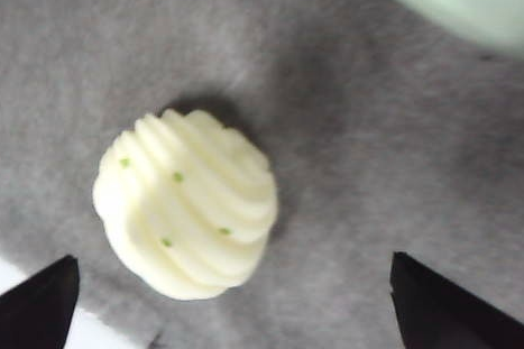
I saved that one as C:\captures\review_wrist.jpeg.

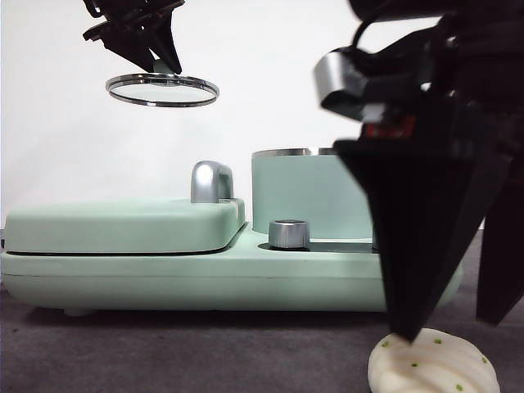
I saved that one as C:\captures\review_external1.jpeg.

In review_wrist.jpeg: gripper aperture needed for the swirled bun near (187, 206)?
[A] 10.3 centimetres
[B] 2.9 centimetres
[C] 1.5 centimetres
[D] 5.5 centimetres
[D] 5.5 centimetres
